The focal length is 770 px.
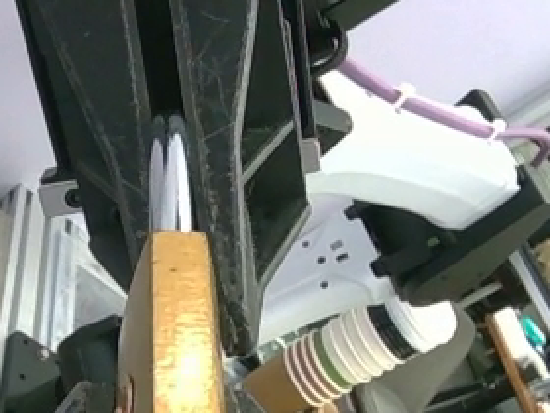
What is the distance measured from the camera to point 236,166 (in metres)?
0.153

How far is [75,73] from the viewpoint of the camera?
0.519 ft

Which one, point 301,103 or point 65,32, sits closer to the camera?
point 65,32

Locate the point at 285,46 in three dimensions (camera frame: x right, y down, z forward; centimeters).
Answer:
(0.2, -3.8, 19.4)

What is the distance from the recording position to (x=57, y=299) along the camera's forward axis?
0.786 metres

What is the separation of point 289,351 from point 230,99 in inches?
33.26

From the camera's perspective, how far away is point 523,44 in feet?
2.779

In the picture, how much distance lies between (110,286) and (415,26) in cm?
43.3

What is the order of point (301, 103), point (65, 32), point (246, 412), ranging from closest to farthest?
point (246, 412) < point (65, 32) < point (301, 103)

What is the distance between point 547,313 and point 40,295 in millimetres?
616

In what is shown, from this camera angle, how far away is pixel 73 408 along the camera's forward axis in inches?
4.66

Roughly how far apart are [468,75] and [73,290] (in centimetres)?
47.8

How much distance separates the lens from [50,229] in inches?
33.53

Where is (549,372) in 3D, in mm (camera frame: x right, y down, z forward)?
(1138, 700, 3307)

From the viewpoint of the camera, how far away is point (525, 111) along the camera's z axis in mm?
889

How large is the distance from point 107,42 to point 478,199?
374mm

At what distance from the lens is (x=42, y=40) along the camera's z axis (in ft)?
0.562

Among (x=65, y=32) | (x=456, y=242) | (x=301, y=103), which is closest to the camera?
(x=65, y=32)

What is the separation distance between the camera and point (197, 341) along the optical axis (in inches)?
4.35

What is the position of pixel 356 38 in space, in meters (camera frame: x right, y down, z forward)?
(0.078, -0.164, 0.802)

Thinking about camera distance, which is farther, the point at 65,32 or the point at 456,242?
the point at 456,242

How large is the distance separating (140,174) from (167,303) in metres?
0.046

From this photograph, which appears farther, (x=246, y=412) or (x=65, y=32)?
(x=65, y=32)
